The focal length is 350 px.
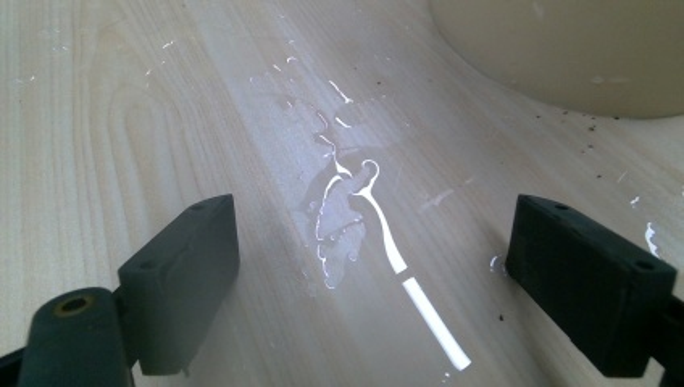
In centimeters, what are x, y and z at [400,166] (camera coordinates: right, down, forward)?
(2.0, -0.9, 11.9)

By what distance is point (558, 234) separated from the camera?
73mm

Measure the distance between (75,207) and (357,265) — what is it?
0.307 feet

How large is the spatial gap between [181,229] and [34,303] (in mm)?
66

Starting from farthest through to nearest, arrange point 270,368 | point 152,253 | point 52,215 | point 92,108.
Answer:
point 92,108
point 52,215
point 270,368
point 152,253

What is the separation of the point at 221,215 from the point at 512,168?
9.5 cm

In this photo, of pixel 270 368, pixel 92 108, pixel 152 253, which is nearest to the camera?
pixel 152 253

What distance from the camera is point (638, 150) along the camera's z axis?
0.12m

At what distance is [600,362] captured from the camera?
0.06m

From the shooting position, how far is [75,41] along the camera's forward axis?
15.3 cm

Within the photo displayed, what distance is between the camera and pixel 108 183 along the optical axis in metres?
0.12

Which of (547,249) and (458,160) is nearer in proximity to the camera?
(547,249)

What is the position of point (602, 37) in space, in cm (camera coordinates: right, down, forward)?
(8.1, -4.8, 10.8)

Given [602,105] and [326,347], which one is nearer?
[326,347]

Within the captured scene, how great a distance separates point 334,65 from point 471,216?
8.1 cm

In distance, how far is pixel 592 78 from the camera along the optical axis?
0.12m

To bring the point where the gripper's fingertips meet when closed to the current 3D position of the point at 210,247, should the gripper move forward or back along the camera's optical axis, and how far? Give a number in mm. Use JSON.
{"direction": "back", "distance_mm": 37}

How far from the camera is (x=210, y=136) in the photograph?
12.7cm

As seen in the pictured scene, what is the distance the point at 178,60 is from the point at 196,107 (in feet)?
0.10

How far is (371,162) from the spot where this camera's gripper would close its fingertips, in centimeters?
1.9

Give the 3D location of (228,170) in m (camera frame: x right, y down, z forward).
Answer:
(-0.039, -0.008, 0.119)

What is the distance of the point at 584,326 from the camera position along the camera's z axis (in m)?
0.07

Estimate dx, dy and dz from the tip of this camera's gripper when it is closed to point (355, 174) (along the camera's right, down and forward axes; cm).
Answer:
(-0.4, -1.3, 0.6)

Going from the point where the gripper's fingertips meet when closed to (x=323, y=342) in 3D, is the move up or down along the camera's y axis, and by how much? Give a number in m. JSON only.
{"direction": "down", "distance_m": 0.033}

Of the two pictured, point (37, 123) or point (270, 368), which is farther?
point (37, 123)

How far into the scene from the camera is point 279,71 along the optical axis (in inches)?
5.61
